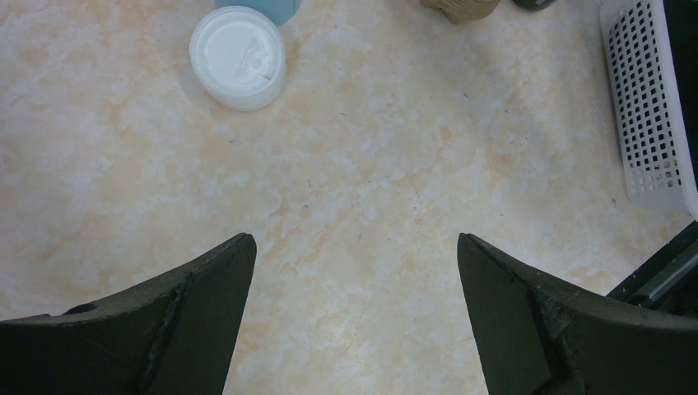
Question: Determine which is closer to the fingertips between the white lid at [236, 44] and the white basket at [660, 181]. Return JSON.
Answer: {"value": "white lid"}

